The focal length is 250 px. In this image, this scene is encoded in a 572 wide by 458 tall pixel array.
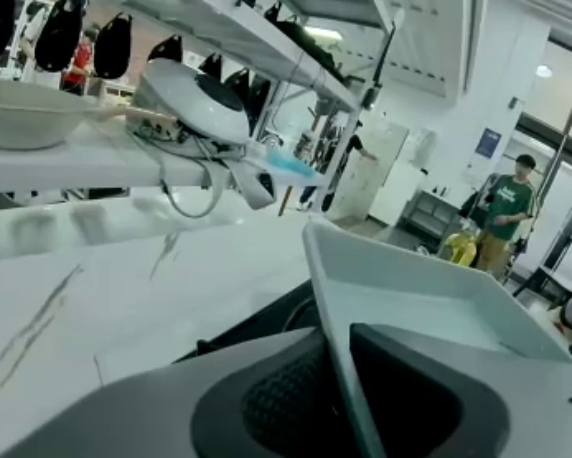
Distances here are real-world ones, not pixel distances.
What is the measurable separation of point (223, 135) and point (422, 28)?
2864 millimetres

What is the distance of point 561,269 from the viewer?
8.626 feet

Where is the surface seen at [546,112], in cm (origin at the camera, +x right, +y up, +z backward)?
(405.8, 183.4, -236.9)

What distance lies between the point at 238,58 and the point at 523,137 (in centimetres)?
433.5

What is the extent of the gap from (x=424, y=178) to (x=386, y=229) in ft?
3.369

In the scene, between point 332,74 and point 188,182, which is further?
point 332,74

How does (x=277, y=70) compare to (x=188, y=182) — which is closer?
(x=188, y=182)

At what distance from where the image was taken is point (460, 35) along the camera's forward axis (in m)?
1.478

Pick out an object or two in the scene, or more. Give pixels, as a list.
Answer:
- thin wall (338, 336)

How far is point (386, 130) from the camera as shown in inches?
133.37

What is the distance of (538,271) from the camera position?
1491mm

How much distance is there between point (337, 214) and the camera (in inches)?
149.11

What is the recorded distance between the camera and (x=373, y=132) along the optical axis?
347.2cm

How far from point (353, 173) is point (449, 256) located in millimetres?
3572

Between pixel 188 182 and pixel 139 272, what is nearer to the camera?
pixel 139 272

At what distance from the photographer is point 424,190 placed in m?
3.401

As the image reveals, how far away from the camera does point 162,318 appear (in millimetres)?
214

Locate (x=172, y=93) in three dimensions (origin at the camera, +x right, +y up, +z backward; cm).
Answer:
(-32.5, 36.3, -62.1)
